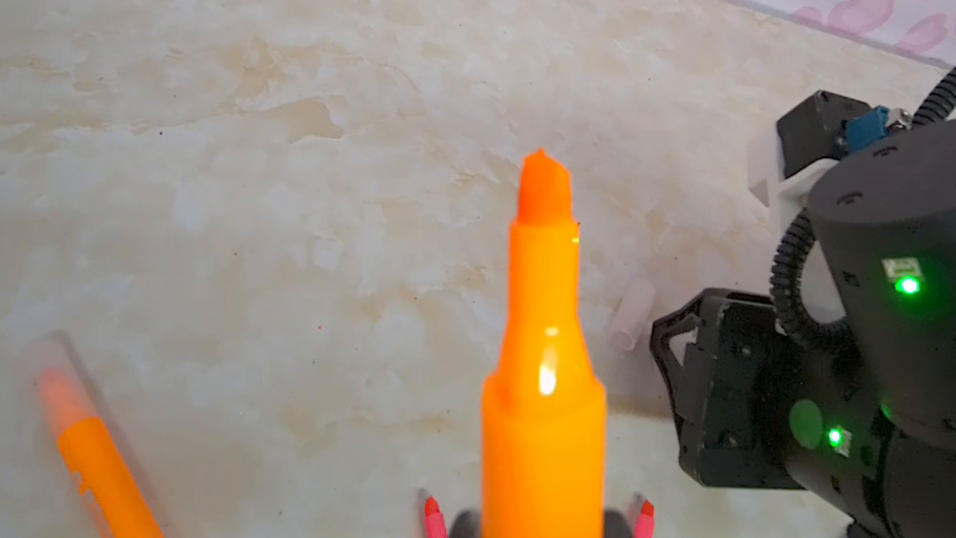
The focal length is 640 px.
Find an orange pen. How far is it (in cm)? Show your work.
Position in the image: (543, 391)
Edge pixels: (482, 452), (604, 453)
Span in the image = sqrt((604 - 482)**2 + (453 - 452)**2) = 122 px
True span ~ 1.3 cm
Depth = focal length * true span / span in the image = 640 * 1.3 / 122 = 6.8 cm
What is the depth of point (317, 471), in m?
0.261
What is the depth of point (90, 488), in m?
0.224
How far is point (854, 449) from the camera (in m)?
0.199
